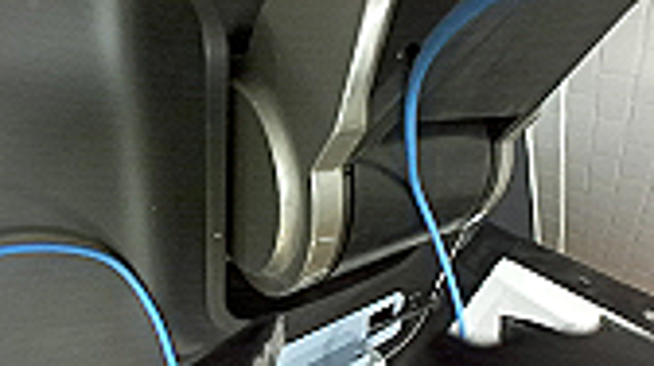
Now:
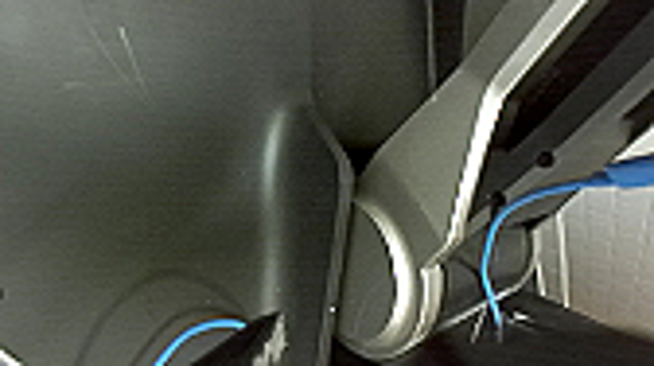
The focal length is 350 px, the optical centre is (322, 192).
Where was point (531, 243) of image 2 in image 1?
[496, 158]
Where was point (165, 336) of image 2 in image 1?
out of view
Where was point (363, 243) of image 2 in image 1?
[248, 149]
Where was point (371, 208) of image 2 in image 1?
[254, 93]
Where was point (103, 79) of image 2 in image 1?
out of view
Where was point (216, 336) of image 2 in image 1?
[58, 267]
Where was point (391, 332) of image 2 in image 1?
[278, 265]
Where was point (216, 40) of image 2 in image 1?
out of view
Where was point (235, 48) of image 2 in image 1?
out of view
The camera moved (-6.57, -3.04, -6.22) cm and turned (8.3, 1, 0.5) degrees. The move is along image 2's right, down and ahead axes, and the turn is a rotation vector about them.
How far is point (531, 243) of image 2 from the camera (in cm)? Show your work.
Match in image 1: (496, 158)
Lens distortion: small
With the camera's turn undone = (496, 158) rotated by (-8.3, -1, -0.5) degrees = (488, 207)
Disparity in x = 488 - 531 = -43 px
Pixels from centre = 488 - 322 = 166 px
Depth = (focal length · move right - pixels from centre · move ahead) / disparity = (350 · (-6.57) - 166 · (-6.22)) / (-43) = (-2299.5 - (-1032.52)) / (-43) = -1266.98 / (-43) = 29.5 cm
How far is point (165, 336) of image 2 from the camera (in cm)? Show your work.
Match in image 1: out of view, so can't triangulate
Depth ≈ 20.7 cm
